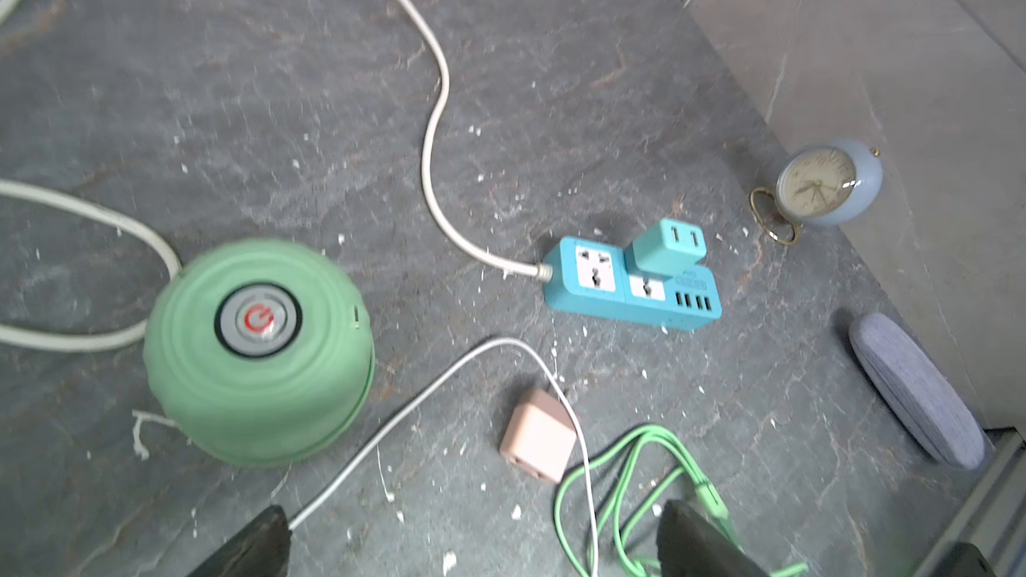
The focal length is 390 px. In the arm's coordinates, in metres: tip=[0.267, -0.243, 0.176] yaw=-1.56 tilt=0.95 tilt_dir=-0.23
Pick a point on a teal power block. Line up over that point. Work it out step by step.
Teal power block: at (595, 286)
Spot straight below the gripper: (389, 514)
Error right in the image ≈ 0.144 m
Error up in the image ≈ 0.152 m
Image right, in the arm's axes = (cos(yaw), sin(yaw)) = (cos(-1.56), sin(-1.56)) = (0.011, -1.000)
Image up, in the arm's axes = (-sin(yaw), cos(yaw)) = (1.000, 0.011)
Move = error right · image right + error up · image up = 0.144 · (0.011, -1.000) + 0.152 · (1.000, 0.011) = (0.154, -0.142) m
Target = tip + move = (0.267, -0.243) + (0.154, -0.142) = (0.421, -0.385) m
Distance to move = √(0.154² + (-0.142)²) = 0.209 m
Already lined up (within 0.02 m)? 0.209 ≥ 0.02, so no
